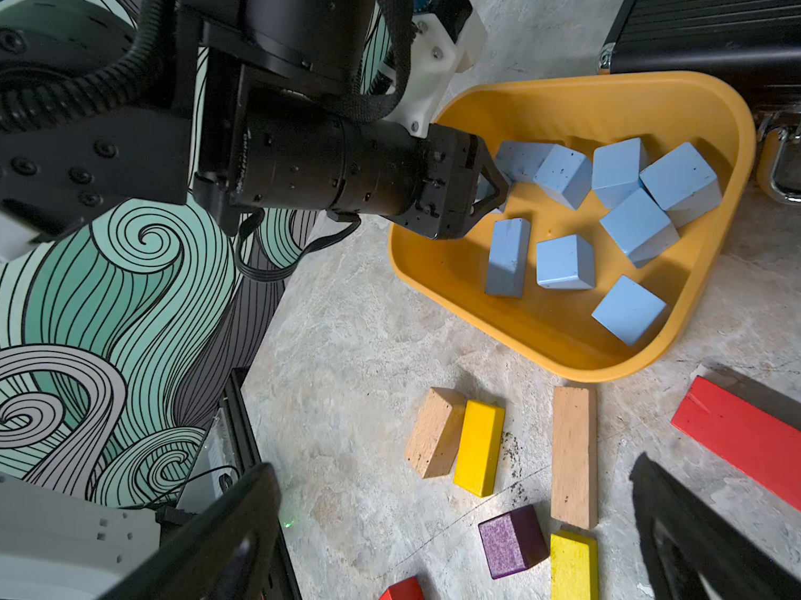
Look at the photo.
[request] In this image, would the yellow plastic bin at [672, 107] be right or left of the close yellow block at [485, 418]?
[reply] Right.
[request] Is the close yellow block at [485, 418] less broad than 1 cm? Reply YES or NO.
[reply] NO.
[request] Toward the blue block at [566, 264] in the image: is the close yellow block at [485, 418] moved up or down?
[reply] Up.
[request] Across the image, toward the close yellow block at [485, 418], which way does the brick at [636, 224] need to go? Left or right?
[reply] Left.
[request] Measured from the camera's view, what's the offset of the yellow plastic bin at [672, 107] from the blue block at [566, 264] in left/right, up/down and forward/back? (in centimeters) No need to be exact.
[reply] Right: 5 cm / up: 8 cm / back: 3 cm.
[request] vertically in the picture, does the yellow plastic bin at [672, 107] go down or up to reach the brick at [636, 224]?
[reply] Down.
